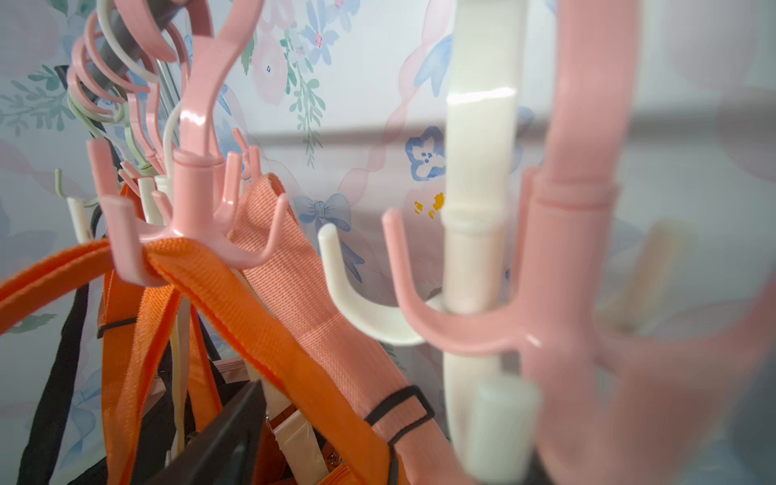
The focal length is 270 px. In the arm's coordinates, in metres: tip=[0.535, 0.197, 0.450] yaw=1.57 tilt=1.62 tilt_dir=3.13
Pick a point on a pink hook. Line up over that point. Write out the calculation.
Pink hook: pixel (197, 202)
Where the gripper would land: (372, 397)
Gap right in the image ≈ -0.053 m
Gap up in the image ≈ 0.024 m
Image right, in the arm's axes = (cos(yaw), sin(yaw)) = (cos(1.57), sin(1.57)) = (0.001, 1.000)
Image up, in the arm's axes = (-sin(yaw), cos(yaw)) = (-1.000, 0.001)
Move = gap right × image right + gap up × image up = -0.053 × (0.001, 1.000) + 0.024 × (-1.000, 0.001) = (-0.024, -0.053) m
Goal = tip + move = (0.535, 0.197) + (-0.024, -0.053) = (0.511, 0.144) m
Length of the move = √((-0.024)² + (-0.053)²) = 0.058 m
Lined up before the move (within 0.02 m)? 0.058 ≥ 0.02, so no
